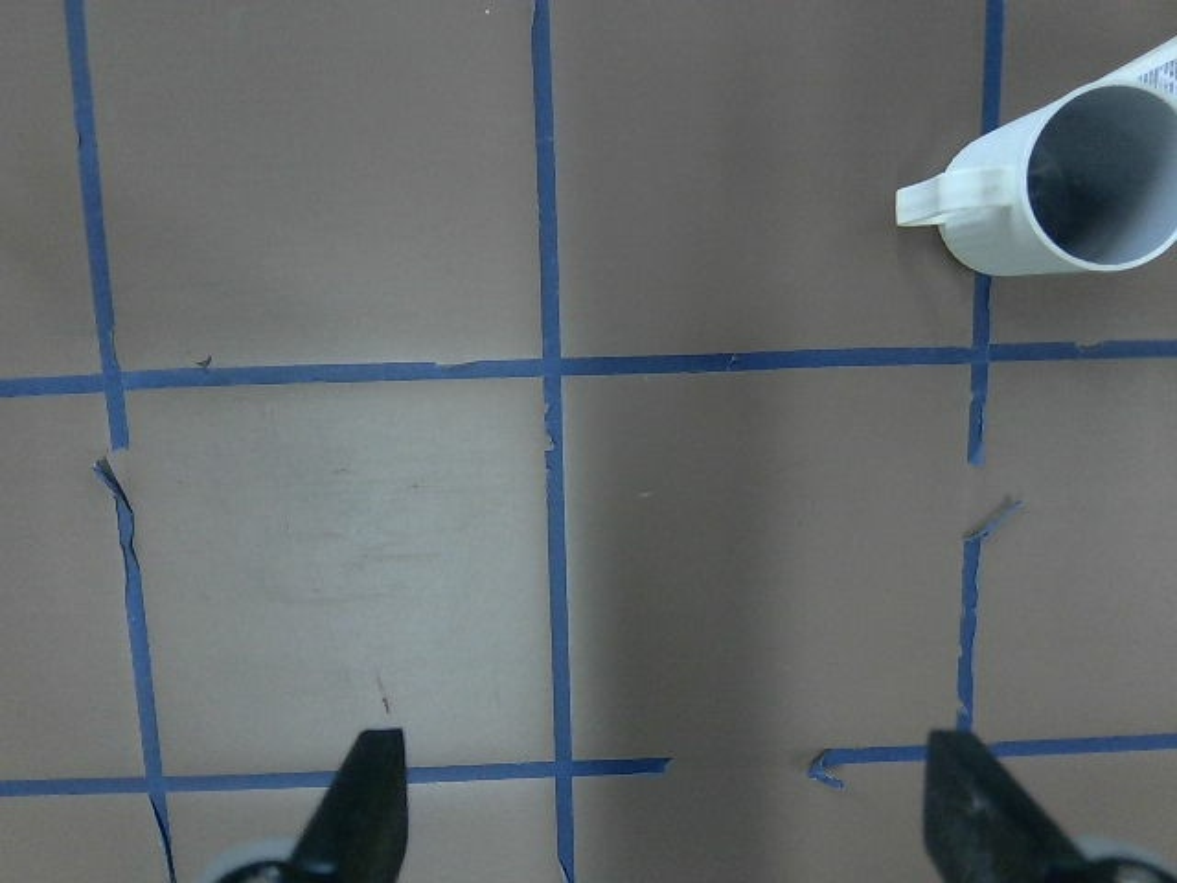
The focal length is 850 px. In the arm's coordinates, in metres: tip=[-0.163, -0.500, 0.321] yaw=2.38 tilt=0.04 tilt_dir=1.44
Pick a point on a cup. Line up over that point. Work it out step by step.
Cup: at (1067, 181)
Where the gripper would land: (602, 466)
Gap right in the picture ≈ 0.251 m
Gap up in the picture ≈ 0.152 m
Picture right, in the arm's axes = (cos(yaw), sin(yaw)) = (cos(2.38), sin(2.38)) = (-0.724, 0.690)
Picture up, in the arm's axes = (-sin(yaw), cos(yaw)) = (-0.690, -0.724)
Move = gap right × picture right + gap up × picture up = 0.251 × (-0.724, 0.690) + 0.152 × (-0.690, -0.724) = (-0.287, 0.063) m
New position = tip + move = (-0.163, -0.500) + (-0.287, 0.063) = (-0.450, -0.437) m
Distance to move = √((-0.287)² + 0.063²) = 0.294 m
Lined up to begin with (within 0.02 m)? 0.294 ≥ 0.02, so no
